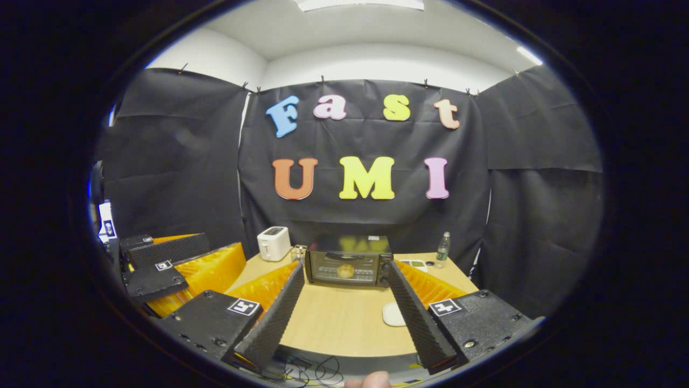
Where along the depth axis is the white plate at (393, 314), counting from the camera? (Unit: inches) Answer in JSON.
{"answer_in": 17.6}

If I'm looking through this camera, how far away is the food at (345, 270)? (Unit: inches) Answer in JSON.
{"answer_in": 25.2}

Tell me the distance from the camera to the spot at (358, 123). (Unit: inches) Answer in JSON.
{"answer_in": 42.4}

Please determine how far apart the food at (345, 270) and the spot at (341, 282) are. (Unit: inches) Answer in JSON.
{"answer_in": 2.5}

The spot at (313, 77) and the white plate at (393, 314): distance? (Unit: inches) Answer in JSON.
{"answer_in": 68.9}

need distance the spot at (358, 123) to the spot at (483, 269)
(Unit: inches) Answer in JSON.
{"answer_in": 58.7}

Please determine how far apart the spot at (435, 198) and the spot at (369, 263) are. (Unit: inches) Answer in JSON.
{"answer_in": 27.7}

